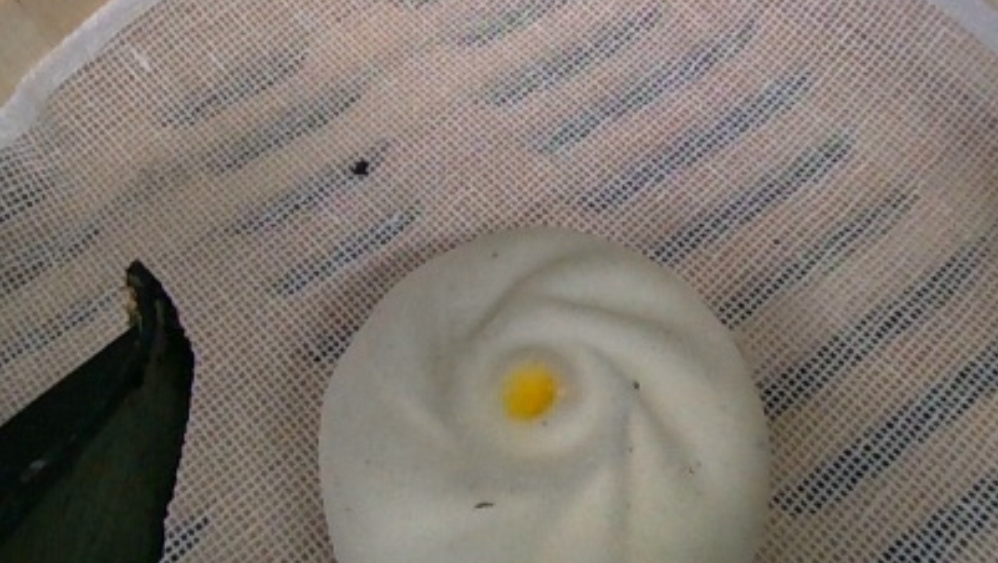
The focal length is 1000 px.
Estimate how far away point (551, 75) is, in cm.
17.7
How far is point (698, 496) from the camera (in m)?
0.11
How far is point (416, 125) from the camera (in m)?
0.17
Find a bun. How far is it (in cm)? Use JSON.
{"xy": [543, 494], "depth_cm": 10.7}
